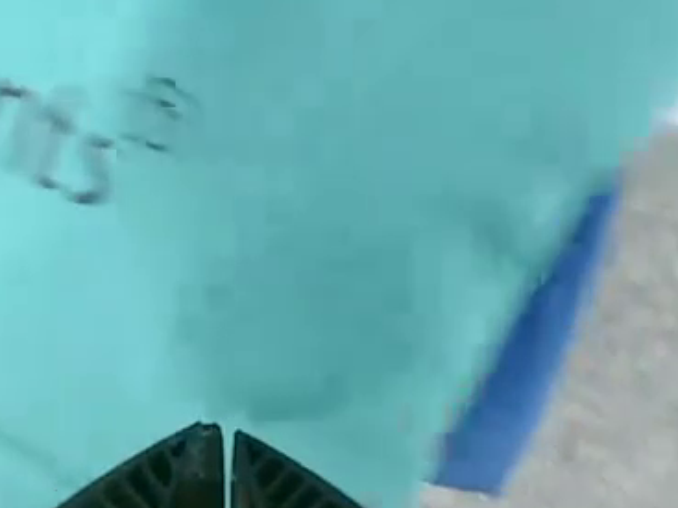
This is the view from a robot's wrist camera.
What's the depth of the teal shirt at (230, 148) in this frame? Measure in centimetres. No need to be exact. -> Approximately 14 cm
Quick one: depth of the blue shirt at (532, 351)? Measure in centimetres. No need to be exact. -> Approximately 16 cm
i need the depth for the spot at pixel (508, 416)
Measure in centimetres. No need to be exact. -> Approximately 17 cm
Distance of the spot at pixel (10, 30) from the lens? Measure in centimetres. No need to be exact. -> Approximately 14 cm
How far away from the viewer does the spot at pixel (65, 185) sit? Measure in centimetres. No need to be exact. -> Approximately 14 cm
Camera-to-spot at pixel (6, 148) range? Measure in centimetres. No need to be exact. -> Approximately 14 cm
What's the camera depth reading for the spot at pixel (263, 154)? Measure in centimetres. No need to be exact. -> Approximately 14 cm
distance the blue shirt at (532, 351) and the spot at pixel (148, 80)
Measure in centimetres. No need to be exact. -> Approximately 9 cm
